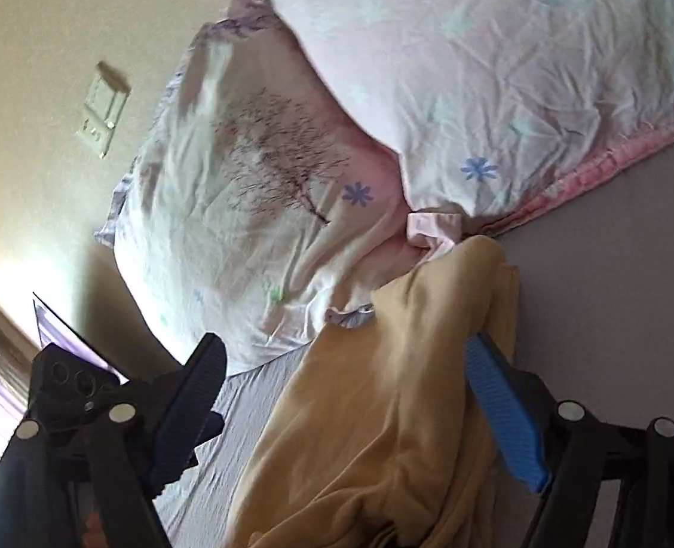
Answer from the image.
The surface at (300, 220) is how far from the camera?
344 millimeters
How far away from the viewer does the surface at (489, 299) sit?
189 millimeters
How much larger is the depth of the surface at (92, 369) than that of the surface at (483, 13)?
112 millimeters
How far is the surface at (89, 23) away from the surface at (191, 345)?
532 millimeters
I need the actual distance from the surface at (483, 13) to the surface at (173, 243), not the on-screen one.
383 millimeters
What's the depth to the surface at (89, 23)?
374 millimeters
